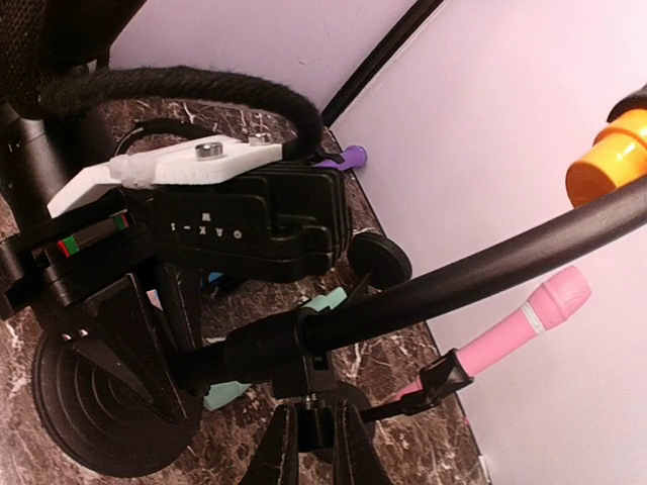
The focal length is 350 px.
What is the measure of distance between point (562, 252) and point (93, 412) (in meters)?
0.207

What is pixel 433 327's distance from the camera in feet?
2.074

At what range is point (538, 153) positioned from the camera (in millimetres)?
469

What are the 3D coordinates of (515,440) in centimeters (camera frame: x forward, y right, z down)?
(49.4, 37.0, 36.3)

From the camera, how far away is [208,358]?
0.394 ft

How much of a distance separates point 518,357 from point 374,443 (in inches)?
11.49

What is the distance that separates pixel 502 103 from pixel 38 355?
669mm

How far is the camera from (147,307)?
11.9cm

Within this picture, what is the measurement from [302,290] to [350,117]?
1.539 ft

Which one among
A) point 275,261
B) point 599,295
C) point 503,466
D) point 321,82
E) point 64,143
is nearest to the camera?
point 275,261

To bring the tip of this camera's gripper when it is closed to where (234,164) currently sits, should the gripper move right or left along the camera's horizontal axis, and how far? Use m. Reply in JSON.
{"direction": "left", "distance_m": 0.019}

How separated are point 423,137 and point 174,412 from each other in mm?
638

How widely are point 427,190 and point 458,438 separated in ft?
1.529

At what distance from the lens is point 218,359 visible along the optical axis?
0.116 metres

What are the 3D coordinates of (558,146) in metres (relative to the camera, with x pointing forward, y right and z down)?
(0.441, 0.388, -0.155)

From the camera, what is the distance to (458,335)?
1.938 feet

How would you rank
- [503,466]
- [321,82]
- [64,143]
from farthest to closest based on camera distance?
[321,82] > [503,466] > [64,143]

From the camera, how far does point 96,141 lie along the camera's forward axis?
0.115 metres

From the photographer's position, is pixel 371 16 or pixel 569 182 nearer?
pixel 569 182

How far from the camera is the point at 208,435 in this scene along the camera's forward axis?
316 mm

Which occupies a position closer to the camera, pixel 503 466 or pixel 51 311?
pixel 51 311

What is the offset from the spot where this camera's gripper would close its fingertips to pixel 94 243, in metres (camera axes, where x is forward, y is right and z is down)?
(0.008, -0.075, -0.052)

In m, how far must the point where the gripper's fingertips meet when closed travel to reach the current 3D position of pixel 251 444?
0.304

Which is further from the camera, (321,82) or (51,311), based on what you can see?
(321,82)

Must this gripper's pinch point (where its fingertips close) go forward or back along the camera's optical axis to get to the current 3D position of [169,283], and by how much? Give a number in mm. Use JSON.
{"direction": "forward", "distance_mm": 39}

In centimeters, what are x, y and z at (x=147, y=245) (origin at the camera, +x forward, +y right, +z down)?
(12.0, -6.3, 0.1)

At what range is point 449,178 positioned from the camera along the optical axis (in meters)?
0.599
